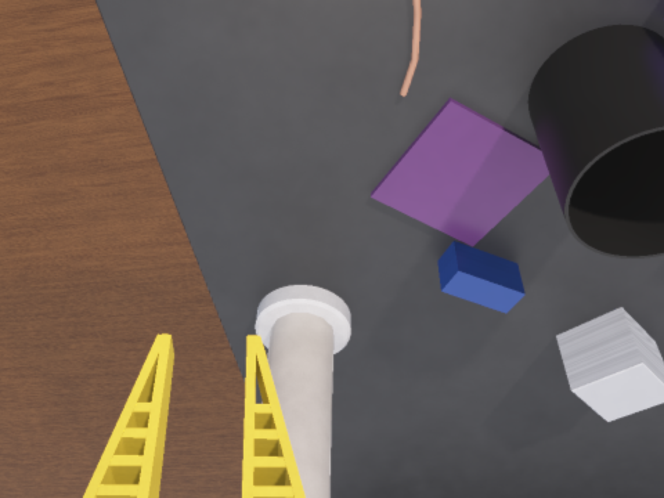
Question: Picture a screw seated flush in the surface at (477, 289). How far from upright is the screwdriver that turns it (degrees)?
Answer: 0

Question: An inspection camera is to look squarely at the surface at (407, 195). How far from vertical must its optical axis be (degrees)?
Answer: 0

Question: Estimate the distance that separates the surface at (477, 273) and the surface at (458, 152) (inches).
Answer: 4.1

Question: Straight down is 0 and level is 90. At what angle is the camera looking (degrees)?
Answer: 43

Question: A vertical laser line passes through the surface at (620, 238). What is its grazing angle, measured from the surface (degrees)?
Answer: 0

